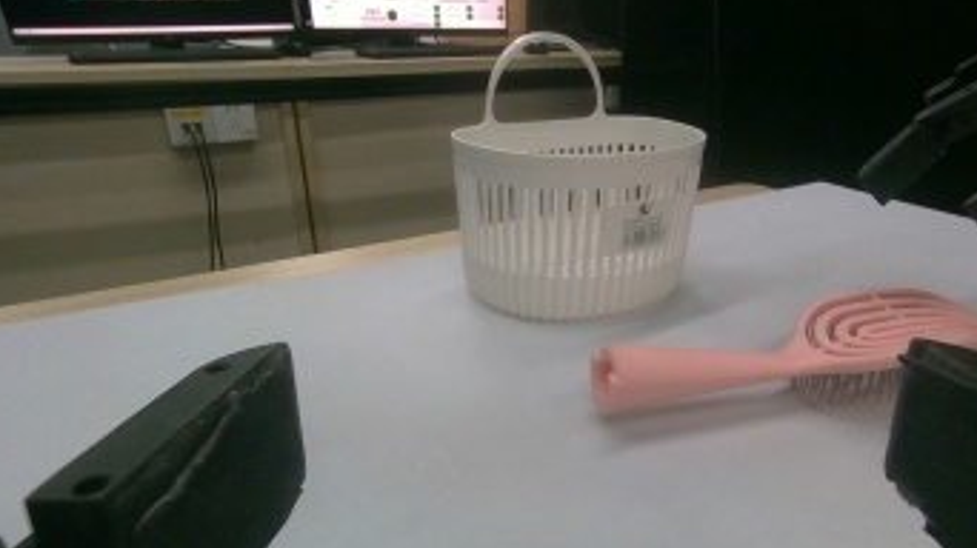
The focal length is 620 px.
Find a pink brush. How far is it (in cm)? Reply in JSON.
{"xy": [858, 329], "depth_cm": 30.2}
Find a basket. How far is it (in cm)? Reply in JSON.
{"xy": [575, 186], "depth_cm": 32.6}
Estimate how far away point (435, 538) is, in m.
0.22
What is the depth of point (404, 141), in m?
1.54
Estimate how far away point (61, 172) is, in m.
1.19
